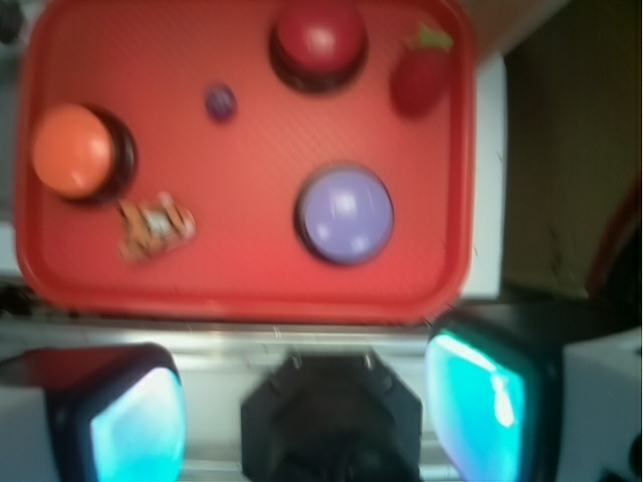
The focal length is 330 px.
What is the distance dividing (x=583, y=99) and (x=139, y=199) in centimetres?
37.2

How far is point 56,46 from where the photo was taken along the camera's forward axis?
0.905 feet

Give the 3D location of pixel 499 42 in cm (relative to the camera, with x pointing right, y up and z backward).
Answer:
(15.5, 16.2, -24.7)

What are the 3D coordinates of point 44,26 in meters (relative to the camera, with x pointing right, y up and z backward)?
(-0.240, 0.202, -0.270)

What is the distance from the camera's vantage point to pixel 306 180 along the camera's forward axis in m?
0.29

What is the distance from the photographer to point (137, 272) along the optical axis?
0.28 meters

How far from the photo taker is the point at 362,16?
0.29 meters

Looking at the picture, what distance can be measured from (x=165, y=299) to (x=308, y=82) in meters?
0.22

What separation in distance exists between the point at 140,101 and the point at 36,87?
0.322ft

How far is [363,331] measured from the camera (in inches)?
11.48

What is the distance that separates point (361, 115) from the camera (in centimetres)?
29.1

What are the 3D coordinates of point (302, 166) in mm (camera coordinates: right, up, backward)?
(-2, 70, -290)

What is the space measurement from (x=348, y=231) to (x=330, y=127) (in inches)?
3.86

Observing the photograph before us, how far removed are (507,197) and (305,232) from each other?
7.51 inches

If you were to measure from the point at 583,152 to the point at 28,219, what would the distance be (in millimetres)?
465

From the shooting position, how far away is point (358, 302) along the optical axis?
0.29 metres

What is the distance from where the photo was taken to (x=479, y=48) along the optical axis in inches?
10.78

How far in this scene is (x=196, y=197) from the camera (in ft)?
0.94
